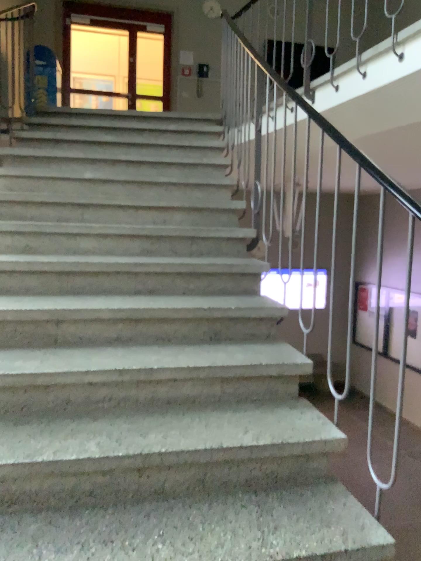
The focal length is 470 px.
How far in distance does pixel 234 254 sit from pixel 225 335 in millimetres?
639

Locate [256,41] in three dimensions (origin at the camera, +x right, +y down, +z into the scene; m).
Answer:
(0.39, -1.91, 3.87)

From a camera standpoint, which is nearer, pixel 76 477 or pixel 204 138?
pixel 76 477

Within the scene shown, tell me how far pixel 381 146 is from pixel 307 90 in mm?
797

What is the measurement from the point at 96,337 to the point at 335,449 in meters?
0.99

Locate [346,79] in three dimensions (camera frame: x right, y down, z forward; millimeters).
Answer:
(818, -1169, 2822)

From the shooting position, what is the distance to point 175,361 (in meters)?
1.80

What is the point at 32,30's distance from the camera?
13.6ft

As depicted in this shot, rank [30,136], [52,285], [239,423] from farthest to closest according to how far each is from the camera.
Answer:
[30,136] > [52,285] > [239,423]

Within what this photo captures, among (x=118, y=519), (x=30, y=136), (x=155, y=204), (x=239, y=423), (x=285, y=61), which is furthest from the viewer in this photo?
(x=30, y=136)

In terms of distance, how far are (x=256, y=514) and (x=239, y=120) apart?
225 cm

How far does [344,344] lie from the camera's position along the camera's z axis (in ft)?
5.09

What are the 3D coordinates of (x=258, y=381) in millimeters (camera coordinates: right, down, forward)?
(184, 401, 1767)

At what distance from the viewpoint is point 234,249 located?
2.57m

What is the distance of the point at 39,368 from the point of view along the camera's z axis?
64.6 inches

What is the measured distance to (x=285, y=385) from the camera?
180cm

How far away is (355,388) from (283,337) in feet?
1.59

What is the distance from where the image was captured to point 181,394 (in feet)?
5.61

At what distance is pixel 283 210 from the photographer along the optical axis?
85.6 inches

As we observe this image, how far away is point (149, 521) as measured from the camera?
4.25 feet

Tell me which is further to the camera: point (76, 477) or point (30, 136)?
point (30, 136)

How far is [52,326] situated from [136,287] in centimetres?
46

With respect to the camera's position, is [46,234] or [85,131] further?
[85,131]
